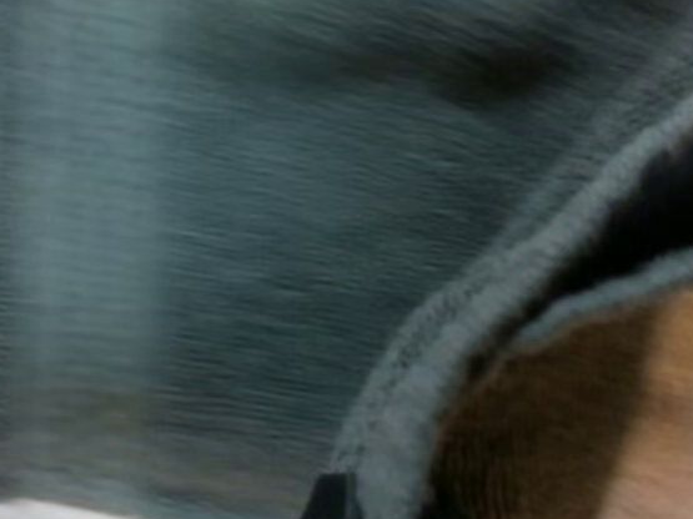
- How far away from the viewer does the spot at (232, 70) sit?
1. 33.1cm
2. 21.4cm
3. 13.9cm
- 3
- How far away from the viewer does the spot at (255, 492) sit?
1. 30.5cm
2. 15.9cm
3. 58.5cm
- 2
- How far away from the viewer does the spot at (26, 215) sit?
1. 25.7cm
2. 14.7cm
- 2
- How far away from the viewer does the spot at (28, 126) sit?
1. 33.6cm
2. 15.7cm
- 2
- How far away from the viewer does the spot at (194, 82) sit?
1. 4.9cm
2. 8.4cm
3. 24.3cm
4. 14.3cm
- 4
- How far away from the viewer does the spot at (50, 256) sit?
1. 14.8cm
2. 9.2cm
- 1
